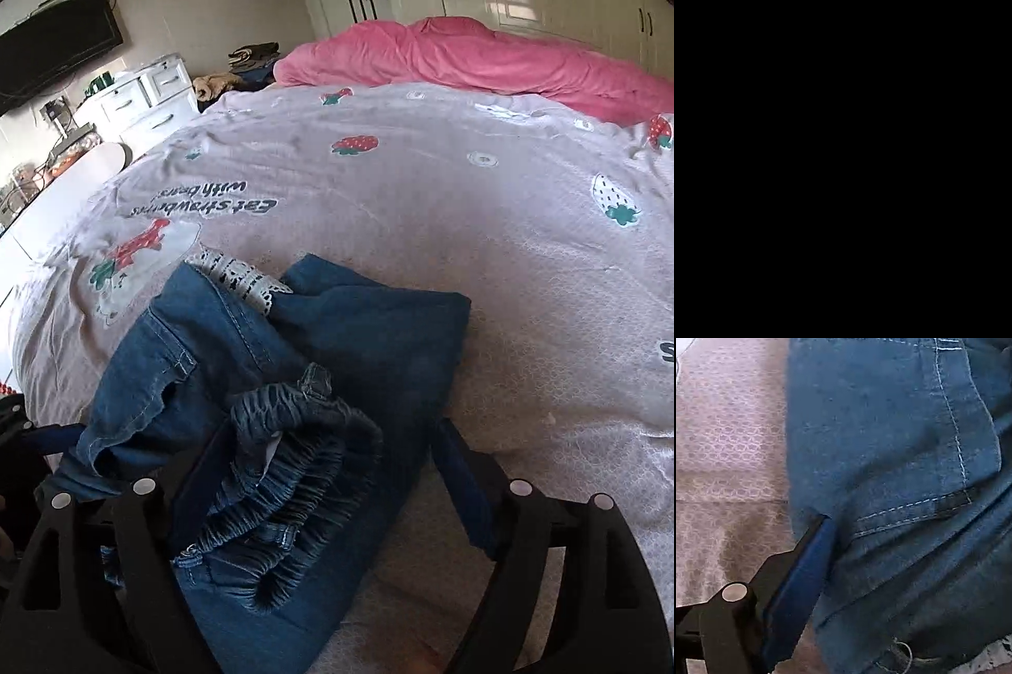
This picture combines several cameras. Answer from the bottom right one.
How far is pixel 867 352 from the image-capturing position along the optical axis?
0.467 ft

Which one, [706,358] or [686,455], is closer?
[686,455]

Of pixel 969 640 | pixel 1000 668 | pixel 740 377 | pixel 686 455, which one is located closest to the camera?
pixel 969 640

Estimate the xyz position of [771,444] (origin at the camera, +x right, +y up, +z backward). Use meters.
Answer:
(-0.036, 0.028, -0.170)

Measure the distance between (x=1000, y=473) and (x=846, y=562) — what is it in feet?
0.208

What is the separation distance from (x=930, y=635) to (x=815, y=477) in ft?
0.223

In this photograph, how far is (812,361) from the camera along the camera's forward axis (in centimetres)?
14.7

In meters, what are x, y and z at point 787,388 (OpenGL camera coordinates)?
(-0.027, 0.051, -0.154)

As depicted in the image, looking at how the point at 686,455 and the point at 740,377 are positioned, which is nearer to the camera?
the point at 686,455

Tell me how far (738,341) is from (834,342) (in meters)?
0.099

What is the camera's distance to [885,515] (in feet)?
0.393

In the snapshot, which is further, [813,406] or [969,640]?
[813,406]

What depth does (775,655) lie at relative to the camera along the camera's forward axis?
0.256 ft

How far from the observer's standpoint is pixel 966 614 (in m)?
0.110

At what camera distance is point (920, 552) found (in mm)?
114

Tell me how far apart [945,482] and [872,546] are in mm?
34

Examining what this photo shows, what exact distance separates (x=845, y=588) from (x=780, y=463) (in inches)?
2.86

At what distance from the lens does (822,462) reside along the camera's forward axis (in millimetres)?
131

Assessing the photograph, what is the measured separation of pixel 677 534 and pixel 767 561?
76mm

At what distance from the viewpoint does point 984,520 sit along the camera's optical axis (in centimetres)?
11.4

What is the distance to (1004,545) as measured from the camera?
0.113 m

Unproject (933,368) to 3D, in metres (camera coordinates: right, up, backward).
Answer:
(0.036, 0.058, -0.138)

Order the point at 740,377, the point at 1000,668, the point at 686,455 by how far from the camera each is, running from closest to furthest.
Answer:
the point at 1000,668 < the point at 686,455 < the point at 740,377
